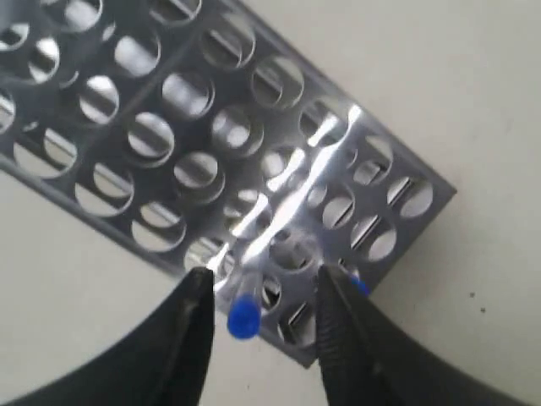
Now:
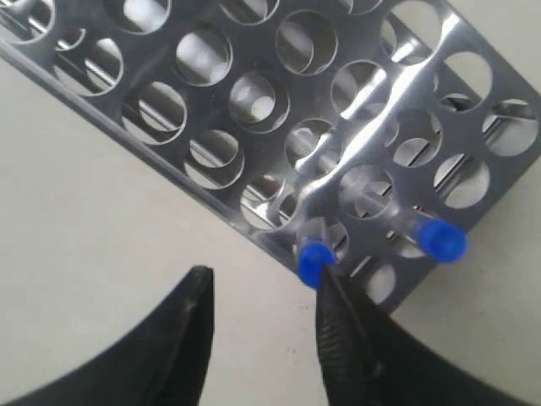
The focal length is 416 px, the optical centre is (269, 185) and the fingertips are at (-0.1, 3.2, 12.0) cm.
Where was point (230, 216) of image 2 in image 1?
[175, 274]
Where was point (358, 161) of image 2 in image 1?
[287, 225]
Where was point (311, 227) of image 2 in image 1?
[248, 280]
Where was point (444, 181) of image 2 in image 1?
[362, 238]
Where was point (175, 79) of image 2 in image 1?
[122, 162]
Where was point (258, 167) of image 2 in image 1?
[198, 233]
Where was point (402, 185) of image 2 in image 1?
[325, 243]
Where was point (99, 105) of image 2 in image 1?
[54, 185]
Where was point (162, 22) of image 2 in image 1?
[111, 117]
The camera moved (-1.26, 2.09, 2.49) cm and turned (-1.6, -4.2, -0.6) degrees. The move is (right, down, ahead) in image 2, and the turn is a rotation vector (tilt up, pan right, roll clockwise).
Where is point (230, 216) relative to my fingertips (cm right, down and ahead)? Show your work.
Same point in image 1: (175, 274)
Lens distortion: small
With the camera's turn undone = (175, 274) rotated by (1.6, 4.2, 0.6) degrees = (206, 260)
Disparity in y = 260 − 216 = 44 px
Pixels from centre = 260 − 185 = 75 px
Depth = (focal length × move down − pixels from centre × move ahead) ÷ disparity = (416 × 2.09 − 75 × 2.49) ÷ 44 = (869.44 − 186.75) ÷ 44 = 682.69 ÷ 44 = 15.5 cm
Right of the camera = (x − centre x) × depth ÷ focal length = (230 − 269) × 15.5 ÷ 416 = -1.5 cm
Down from the camera = (y − centre y) × depth ÷ focal length = (216 − 185) × 15.5 ÷ 416 = 1.2 cm
From the fingertips = (right, down, depth) − fingertips = (-1.5, 1.2, 15.5) − (-0.1, 3.2, 12.0) = (-1.4, -2.0, 3.5) cm
Would the fingertips close on that exact spot? no
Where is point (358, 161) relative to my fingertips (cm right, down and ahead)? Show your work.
Same point in image 1: (287, 225)
Lens distortion: small
With the camera's turn undone = (287, 225) rotated by (1.6, 4.2, 0.6) degrees = (317, 214)
Disparity in y = 214 − 161 = 53 px
Pixels from centre = 214 − 185 = 29 px
Depth = (focal length × move down − pixels from centre × move ahead) ÷ disparity = (416 × 2.09 − 29 × 2.49) ÷ 53 = (869.44 − 72.21) ÷ 53 = 797.23 ÷ 53 = 15.0 cm
Right of the camera = (x − centre x) × depth ÷ focal length = (358 − 269) × 15.0 ÷ 416 = 3.2 cm
Down from the camera = (y − centre y) × depth ÷ focal length = (161 − 185) × 15.0 ÷ 416 = -0.9 cm
From the fingertips = (right, down, depth) − fingertips = (3.2, -0.9, 15.0) − (-0.1, 3.2, 12.0) = (3.3, -4.1, 3.0) cm
Would the fingertips close on that exact spot? no
